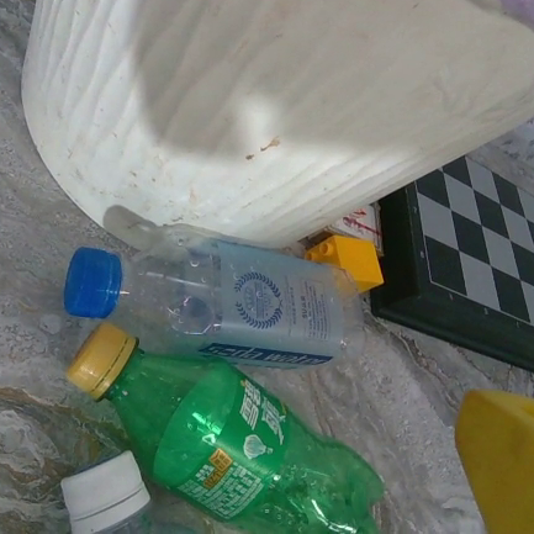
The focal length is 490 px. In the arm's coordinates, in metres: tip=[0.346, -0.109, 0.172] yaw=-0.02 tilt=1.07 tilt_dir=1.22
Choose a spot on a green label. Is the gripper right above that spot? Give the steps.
Green label: at (238, 471)
Spot straight below the gripper: (29, 476)
Gap right in the picture ≈ 0.070 m
Gap up in the picture ≈ 0.001 m
Picture right, in the arm's axes = (cos(yaw), sin(yaw)) = (cos(-0.02), sin(-0.02)) = (1.000, -0.020)
Picture up, in the arm's axes = (-sin(yaw), cos(yaw)) = (0.020, 1.000)
Move = gap right * picture right + gap up * picture up = 0.070 * (1.000, -0.020) + 0.001 * (0.020, 1.000) = (0.070, 0.000) m
Target = tip + move = (0.346, -0.109) + (0.070, 0.000) = (0.416, -0.109) m
Distance to move = sqrt(0.070^2 + 0.000^2) = 0.070 m
Lined up (within 0.02 m)? 0.070 >= 0.02, so no
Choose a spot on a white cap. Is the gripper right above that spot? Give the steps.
White cap: at (106, 493)
Spot straight below the gripper: (29, 476)
Gap right in the picture ≈ 0.019 m
Gap up in the picture ≈ -0.008 m
Picture right, in the arm's axes = (cos(yaw), sin(yaw)) = (cos(-0.02), sin(-0.02)) = (1.000, -0.020)
Picture up, in the arm's axes = (-sin(yaw), cos(yaw)) = (0.020, 1.000)
Move = gap right * picture right + gap up * picture up = 0.019 * (1.000, -0.020) + (-0.008) * (0.020, 1.000) = (0.019, -0.008) m
Target = tip + move = (0.346, -0.109) + (0.019, -0.008) = (0.365, -0.117) m
Distance to move = sqrt(0.019^2 + (-0.008)^2) = 0.021 m
Lined up (within 0.02 m)? 0.021 >= 0.02, so no
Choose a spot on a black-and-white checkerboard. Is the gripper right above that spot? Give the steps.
Black-and-white checkerboard: at (501, 263)
Spot straight below the gripper: (29, 476)
Gap right in the picture ≈ 0.347 m
Gap up in the picture ≈ 0.172 m
Picture right, in the arm's axes = (cos(yaw), sin(yaw)) = (cos(-0.02), sin(-0.02)) = (1.000, -0.020)
Picture up, in the arm's axes = (-sin(yaw), cos(yaw)) = (0.020, 1.000)
Move = gap right * picture right + gap up * picture up = 0.347 * (1.000, -0.020) + 0.172 * (0.020, 1.000) = (0.350, 0.165) m
Target = tip + move = (0.346, -0.109) + (0.350, 0.165) = (0.696, 0.056) m
Distance to move = sqrt(0.350^2 + 0.165^2) = 0.387 m
Lined up (within 0.02 m)? 0.387 >= 0.02, so no
